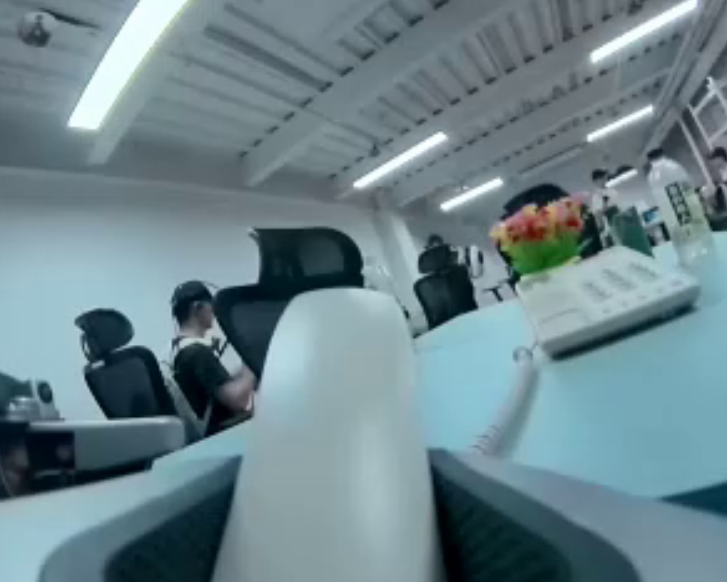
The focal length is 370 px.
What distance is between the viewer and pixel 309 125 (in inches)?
133.55

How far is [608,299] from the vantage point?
328 millimetres

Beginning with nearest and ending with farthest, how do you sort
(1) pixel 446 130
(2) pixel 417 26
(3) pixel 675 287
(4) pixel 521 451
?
(4) pixel 521 451 < (3) pixel 675 287 < (2) pixel 417 26 < (1) pixel 446 130

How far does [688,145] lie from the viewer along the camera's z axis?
4.13 m

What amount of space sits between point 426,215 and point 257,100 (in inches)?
125.94

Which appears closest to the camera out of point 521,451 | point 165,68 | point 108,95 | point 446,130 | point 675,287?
point 521,451

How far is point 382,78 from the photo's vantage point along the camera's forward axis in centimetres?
289.2

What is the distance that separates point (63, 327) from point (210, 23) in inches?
93.41

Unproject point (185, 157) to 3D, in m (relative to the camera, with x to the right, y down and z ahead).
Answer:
(-1.760, -1.311, 3.359)

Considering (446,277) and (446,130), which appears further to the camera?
(446,130)

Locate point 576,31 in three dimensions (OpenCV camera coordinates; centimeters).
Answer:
(233.6, -276.3, 325.4)

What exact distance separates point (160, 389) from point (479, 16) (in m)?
3.20

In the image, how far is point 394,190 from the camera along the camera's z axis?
5.42m

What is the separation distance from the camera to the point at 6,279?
2004mm

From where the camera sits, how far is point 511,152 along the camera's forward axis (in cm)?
510.4

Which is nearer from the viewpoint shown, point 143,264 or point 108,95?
point 108,95

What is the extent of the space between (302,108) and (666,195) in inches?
133.85

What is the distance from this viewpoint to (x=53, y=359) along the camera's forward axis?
216.7cm

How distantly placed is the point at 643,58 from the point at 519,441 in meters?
5.93

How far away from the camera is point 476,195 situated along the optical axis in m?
5.24

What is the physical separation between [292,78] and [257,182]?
1473 millimetres

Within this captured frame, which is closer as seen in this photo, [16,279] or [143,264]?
[16,279]

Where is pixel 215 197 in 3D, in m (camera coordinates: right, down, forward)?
(-1.528, -0.958, 3.638)
